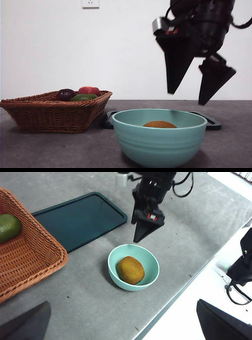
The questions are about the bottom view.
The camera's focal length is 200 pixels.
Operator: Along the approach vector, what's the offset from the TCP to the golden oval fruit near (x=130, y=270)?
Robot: 12.1 in
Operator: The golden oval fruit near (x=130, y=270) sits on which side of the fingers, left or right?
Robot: right
